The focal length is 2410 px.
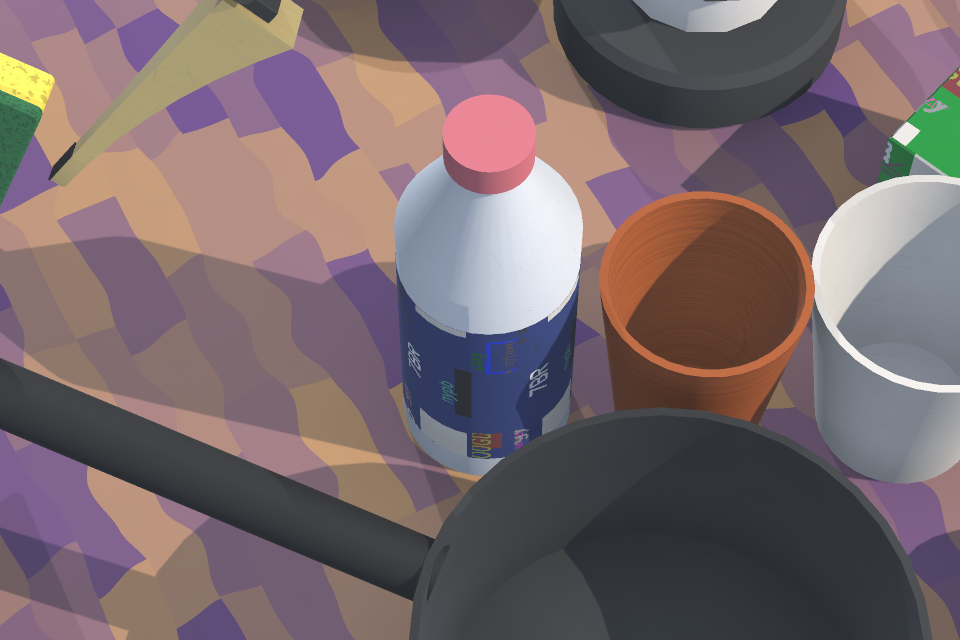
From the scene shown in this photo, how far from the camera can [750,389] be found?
2.741 ft

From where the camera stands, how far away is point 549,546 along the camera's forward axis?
0.888m

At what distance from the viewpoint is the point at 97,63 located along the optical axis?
3.312 ft

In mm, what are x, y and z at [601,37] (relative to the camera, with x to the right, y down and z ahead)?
(49, -114, 974)

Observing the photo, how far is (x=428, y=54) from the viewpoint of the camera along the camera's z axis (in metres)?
1.012

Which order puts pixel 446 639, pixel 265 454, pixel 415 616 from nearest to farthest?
pixel 415 616 < pixel 446 639 < pixel 265 454

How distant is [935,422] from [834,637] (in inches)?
3.56

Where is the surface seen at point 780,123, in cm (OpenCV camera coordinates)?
(12.4, -8.1, 99.5)

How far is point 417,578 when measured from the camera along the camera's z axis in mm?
794

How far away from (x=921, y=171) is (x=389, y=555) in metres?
0.262

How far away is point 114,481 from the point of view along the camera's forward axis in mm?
914

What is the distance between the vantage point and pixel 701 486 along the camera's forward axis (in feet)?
2.828

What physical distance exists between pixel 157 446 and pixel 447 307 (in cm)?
10.7

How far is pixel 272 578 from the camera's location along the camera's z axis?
894mm

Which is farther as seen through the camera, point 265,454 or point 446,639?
point 265,454

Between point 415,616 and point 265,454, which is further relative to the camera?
point 265,454

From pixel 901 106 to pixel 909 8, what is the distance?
51 mm
